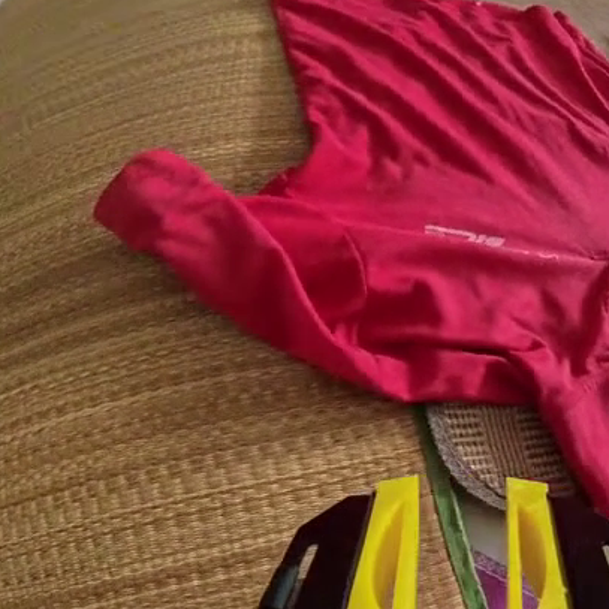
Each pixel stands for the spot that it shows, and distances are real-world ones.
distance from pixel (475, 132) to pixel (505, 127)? roughly 1.5 inches
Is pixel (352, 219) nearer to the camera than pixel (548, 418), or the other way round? pixel (548, 418)
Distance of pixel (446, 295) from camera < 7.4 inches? no
